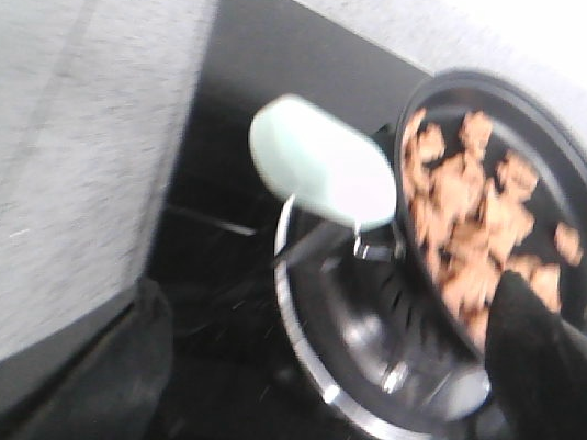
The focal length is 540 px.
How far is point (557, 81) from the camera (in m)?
0.536
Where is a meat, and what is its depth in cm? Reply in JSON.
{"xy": [566, 237], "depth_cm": 31.2}
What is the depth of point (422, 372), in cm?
28.3
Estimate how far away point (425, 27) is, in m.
0.441
